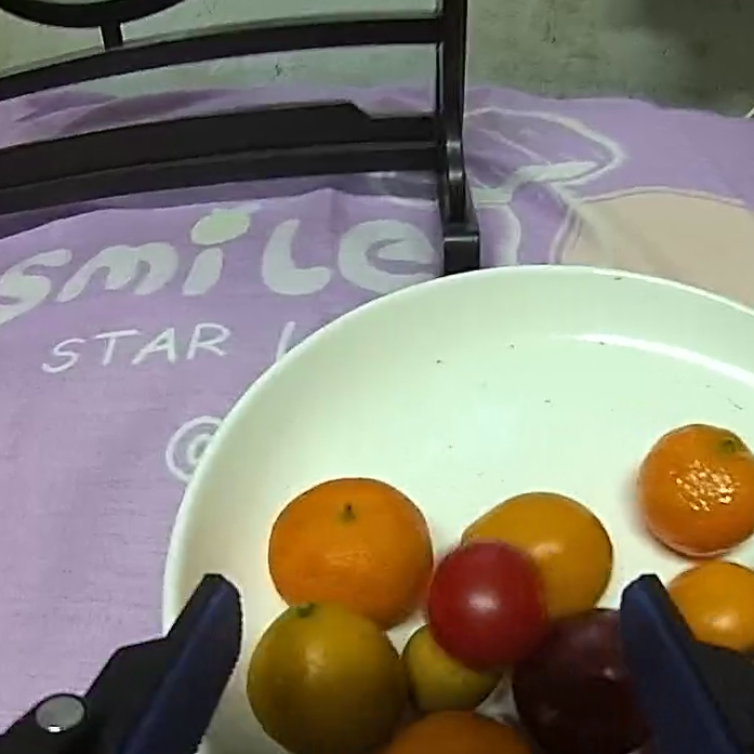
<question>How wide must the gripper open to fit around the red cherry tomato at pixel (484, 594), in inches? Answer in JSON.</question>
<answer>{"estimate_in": 1.1}</answer>
